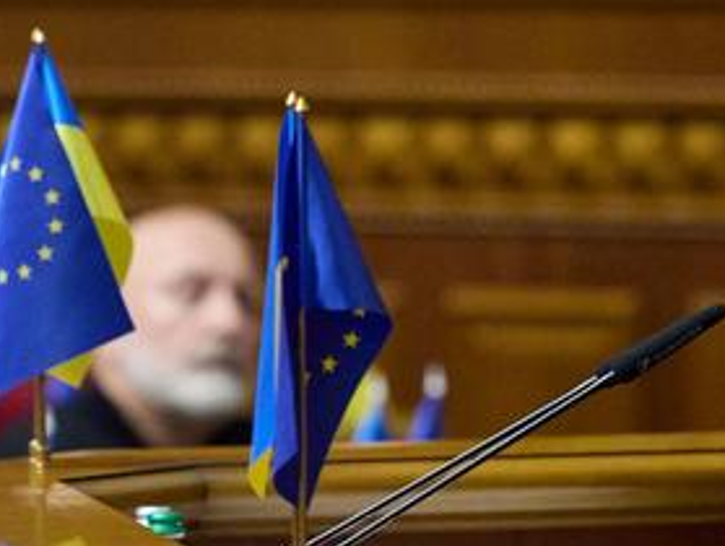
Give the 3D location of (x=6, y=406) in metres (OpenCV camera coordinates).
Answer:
(-0.56, 0.21, 11.37)

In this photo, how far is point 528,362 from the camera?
1209 centimetres

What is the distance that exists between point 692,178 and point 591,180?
0.21 metres

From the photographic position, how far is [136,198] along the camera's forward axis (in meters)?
12.4

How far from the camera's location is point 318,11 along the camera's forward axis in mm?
12358

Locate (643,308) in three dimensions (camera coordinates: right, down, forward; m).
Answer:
(0.46, 0.06, 12.04)

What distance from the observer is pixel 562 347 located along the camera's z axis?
1205 cm

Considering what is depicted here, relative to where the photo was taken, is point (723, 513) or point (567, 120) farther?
point (567, 120)

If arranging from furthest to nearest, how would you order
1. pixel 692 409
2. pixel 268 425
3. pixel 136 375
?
1. pixel 692 409
2. pixel 136 375
3. pixel 268 425

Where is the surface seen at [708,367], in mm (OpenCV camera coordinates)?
(558, 153, 11755)

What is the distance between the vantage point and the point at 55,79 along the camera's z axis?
6.61 m

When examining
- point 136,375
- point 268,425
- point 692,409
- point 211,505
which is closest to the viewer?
point 268,425

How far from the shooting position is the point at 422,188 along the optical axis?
483 inches

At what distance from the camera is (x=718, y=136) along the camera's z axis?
12.0 meters

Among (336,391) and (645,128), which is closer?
(336,391)

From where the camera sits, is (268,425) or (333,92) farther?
(333,92)

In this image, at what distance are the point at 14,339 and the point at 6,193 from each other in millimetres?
165

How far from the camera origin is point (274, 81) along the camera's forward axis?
488 inches

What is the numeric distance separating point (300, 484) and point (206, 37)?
7347mm

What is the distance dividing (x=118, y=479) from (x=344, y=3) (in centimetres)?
609

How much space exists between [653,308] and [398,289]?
0.45m

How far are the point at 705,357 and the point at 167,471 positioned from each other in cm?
543

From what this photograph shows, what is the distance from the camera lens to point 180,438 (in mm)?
9324
